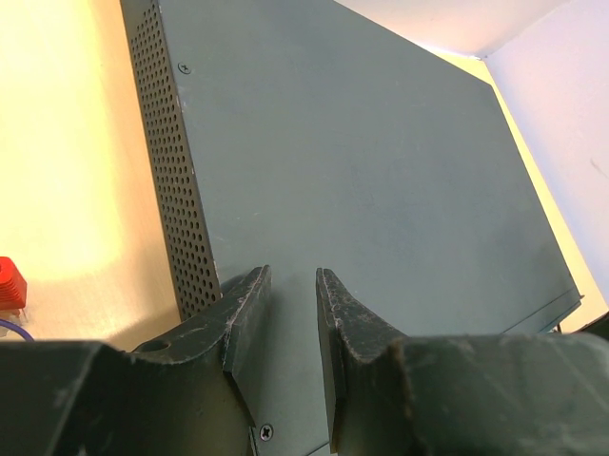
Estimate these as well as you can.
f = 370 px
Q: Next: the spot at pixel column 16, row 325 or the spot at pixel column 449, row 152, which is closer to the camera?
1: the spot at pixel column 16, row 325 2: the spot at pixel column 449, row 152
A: 1: the spot at pixel column 16, row 325
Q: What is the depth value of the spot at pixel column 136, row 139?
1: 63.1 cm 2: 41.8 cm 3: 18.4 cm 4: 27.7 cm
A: 3: 18.4 cm
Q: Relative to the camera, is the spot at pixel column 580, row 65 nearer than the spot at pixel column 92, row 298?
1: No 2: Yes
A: 1: No
